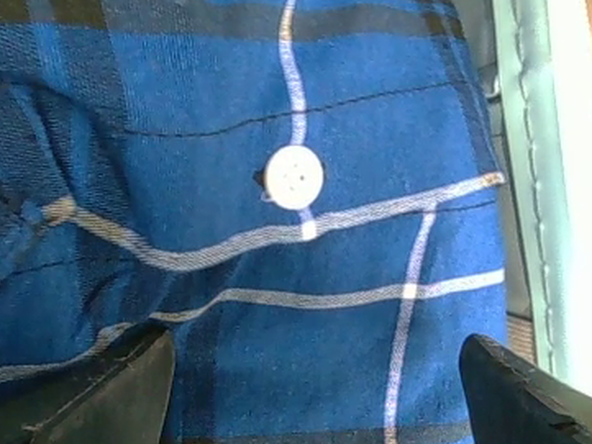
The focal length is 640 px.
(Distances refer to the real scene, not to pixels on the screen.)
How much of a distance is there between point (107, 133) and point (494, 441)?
0.092m

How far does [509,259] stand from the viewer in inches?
6.98

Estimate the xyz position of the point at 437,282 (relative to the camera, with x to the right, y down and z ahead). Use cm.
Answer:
(3.2, 1.4, 14.2)

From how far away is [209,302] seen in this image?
0.121m

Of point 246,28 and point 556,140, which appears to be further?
point 556,140

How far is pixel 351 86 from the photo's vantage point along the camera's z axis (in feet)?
0.399

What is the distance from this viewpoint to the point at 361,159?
12.4 centimetres

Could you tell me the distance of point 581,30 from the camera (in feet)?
0.538

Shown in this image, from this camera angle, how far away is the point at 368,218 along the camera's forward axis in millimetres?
128

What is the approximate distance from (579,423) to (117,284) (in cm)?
7.5

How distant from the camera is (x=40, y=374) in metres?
0.100

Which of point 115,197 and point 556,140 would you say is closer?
point 115,197

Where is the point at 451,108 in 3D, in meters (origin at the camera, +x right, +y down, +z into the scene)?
(0.033, -0.024, 0.136)

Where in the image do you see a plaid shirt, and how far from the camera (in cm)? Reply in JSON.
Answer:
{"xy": [286, 69], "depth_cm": 11.4}

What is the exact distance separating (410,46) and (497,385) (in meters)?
0.070

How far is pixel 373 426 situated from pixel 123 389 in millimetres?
62

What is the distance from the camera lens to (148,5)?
96 mm

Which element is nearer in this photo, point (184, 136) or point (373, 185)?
point (184, 136)
